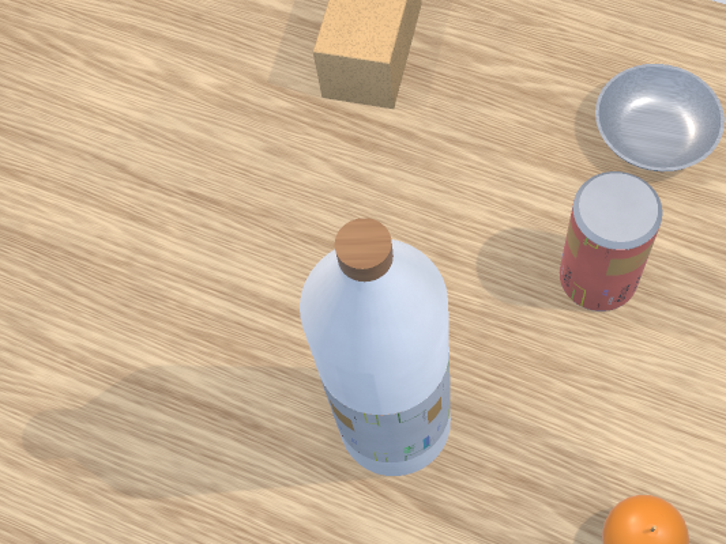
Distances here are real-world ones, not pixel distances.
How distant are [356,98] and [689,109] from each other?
0.302 metres

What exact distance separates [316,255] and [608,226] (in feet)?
0.864

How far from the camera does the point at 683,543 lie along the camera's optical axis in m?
0.719

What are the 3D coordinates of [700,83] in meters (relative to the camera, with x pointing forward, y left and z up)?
(0.905, -0.300, 0.168)

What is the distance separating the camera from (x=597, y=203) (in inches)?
29.81

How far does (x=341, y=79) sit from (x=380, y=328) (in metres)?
0.408

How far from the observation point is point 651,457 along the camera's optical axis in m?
0.795

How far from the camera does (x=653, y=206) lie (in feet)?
2.468

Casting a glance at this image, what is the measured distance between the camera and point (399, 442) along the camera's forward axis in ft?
2.380

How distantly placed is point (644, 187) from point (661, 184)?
0.148 meters

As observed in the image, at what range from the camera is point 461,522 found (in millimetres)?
786

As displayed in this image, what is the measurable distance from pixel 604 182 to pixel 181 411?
0.378 m

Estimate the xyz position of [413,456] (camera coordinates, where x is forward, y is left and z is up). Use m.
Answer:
(0.765, -0.037, -0.136)

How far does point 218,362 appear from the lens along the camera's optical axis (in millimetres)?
859

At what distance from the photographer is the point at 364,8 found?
3.011 ft

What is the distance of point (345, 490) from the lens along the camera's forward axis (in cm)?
80.5

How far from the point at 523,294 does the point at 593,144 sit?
0.530ft

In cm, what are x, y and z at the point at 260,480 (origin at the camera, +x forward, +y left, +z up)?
(81.4, 7.9, -16.2)
